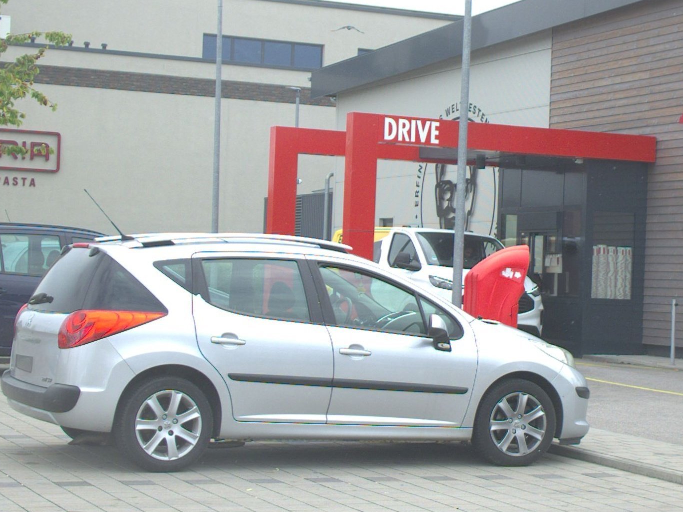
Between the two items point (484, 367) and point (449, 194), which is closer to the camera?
point (484, 367)

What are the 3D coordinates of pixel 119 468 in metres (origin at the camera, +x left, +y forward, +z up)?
(1.43, 11.00, -1.35)

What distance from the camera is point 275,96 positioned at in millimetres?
50032

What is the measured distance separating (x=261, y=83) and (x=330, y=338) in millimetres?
39314

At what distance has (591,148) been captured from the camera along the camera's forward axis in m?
26.1

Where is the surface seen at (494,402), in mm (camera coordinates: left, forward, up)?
(-1040, 11621, -994)

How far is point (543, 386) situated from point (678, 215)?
15.1 metres

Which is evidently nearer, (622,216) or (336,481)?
(336,481)

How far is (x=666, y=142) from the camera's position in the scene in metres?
26.6

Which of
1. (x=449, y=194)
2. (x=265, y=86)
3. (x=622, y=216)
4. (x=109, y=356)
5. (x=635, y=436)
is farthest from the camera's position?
(x=265, y=86)

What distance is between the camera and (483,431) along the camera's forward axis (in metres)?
11.6

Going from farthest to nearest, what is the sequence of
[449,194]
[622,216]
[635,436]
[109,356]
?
[449,194] > [622,216] > [635,436] > [109,356]

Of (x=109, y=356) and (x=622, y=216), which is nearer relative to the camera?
(x=109, y=356)

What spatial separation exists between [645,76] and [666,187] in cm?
195

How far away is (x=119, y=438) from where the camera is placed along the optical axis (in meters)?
11.0

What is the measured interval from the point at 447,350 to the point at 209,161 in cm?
3823

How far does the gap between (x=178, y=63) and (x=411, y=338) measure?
38210 mm

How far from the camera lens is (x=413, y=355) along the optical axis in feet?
37.4

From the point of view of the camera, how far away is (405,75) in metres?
36.0

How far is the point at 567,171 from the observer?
27532 millimetres

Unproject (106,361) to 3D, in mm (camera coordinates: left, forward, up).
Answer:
(1451, 10559, -643)

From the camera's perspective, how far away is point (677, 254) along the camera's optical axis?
86.8ft

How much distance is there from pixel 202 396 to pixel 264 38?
43.6m
